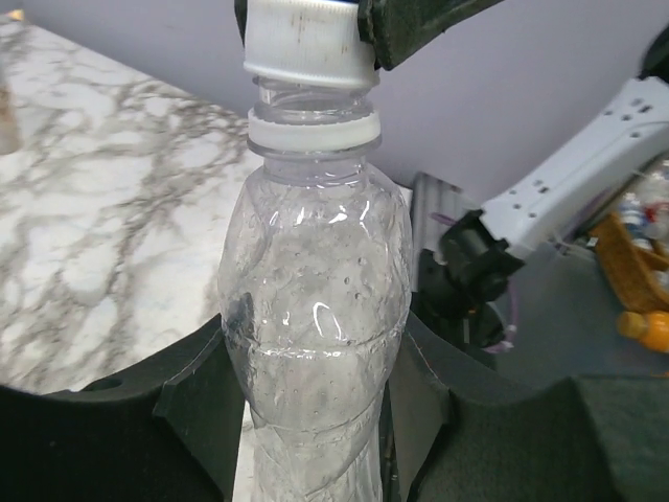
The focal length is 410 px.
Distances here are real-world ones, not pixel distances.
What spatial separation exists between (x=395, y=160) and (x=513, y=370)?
1.369 feet

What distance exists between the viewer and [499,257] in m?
0.432

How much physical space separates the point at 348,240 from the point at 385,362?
0.034 m

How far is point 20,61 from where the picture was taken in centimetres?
59.7

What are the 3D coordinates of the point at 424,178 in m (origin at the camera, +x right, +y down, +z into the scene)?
(0.163, -0.145, 0.767)

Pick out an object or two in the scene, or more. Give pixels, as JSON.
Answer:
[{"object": "white collar ring", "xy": [314, 131]}, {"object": "clear bottle", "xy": [314, 303]}]

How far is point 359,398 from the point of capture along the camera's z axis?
0.105 m

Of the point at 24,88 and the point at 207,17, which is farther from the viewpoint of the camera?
the point at 207,17

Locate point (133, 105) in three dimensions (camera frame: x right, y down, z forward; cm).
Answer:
(-31.2, -23.0, 62.0)

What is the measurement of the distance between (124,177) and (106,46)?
34.9cm

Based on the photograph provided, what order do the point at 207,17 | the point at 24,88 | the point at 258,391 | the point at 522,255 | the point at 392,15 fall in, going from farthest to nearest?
the point at 207,17
the point at 24,88
the point at 522,255
the point at 258,391
the point at 392,15

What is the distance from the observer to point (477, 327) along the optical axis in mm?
551

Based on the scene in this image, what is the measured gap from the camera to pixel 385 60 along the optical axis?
8.1cm

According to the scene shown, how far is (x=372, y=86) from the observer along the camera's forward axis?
8.8 centimetres

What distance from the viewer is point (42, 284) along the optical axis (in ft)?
1.288

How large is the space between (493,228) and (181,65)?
596mm

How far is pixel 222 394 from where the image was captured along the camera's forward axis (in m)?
0.102

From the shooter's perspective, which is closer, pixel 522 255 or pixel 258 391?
pixel 258 391
